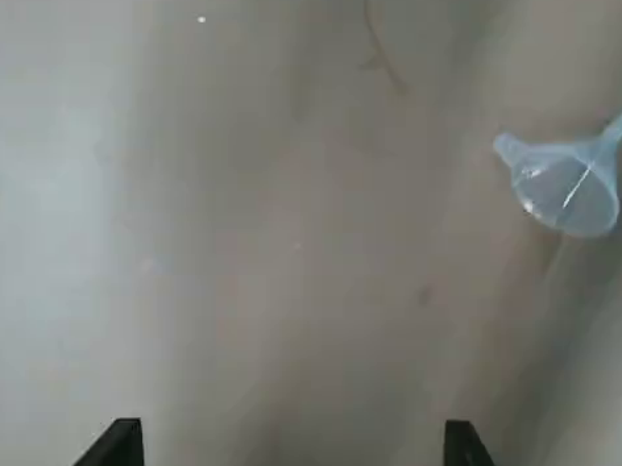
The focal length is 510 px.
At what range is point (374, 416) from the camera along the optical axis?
469 mm

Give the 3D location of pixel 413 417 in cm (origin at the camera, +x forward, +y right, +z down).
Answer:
(47.9, 9.8, 17.8)

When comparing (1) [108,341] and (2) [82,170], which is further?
(1) [108,341]

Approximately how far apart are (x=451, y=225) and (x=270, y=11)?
0.217 m

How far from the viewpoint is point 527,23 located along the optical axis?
0.390m

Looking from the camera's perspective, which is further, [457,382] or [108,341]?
[457,382]

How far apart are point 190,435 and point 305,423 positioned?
3.99 inches

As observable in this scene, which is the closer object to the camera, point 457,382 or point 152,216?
point 152,216

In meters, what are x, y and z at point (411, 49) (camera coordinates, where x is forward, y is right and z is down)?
(0.379, 0.074, -0.134)

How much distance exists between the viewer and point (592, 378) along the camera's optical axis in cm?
51.2

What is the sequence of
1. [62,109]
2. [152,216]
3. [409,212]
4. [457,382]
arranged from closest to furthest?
1. [62,109]
2. [152,216]
3. [409,212]
4. [457,382]

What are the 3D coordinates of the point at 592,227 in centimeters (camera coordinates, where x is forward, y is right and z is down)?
(45.6, 25.5, -0.5)

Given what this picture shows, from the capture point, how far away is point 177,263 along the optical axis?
39.0 centimetres

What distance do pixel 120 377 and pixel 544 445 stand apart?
43.5cm

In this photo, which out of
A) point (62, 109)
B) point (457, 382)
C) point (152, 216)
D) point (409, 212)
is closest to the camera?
point (62, 109)

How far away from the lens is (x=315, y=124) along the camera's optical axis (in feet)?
1.248

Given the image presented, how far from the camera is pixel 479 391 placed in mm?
486

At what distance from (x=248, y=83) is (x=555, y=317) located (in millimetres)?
353

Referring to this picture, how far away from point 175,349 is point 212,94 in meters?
0.201

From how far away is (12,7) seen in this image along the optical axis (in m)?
0.323

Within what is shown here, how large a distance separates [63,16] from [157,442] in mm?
333

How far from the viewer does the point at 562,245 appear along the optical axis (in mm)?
456

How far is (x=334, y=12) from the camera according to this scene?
1.183ft
